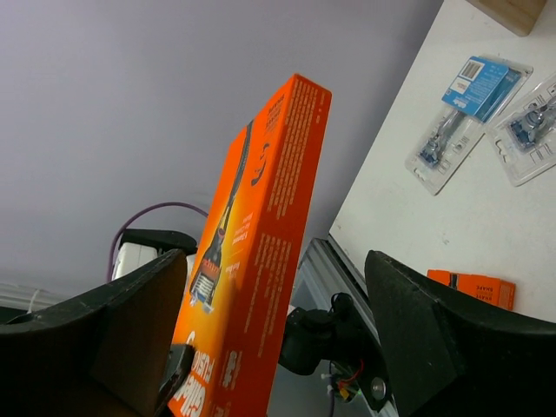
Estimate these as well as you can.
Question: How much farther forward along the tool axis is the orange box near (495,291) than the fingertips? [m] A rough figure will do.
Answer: Around 0.08 metres to go.

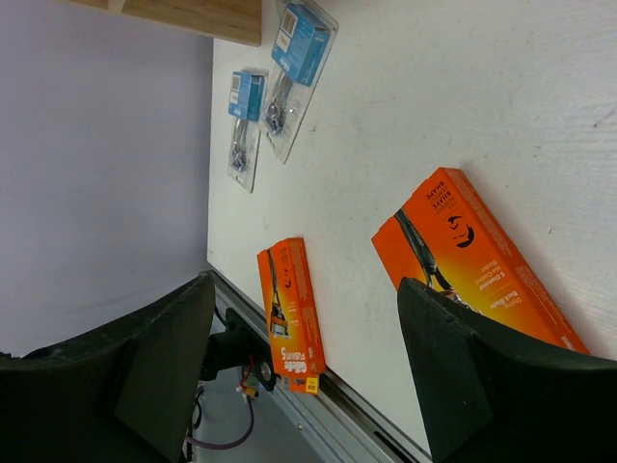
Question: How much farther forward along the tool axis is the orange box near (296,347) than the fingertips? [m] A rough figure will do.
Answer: Around 0.12 metres to go.

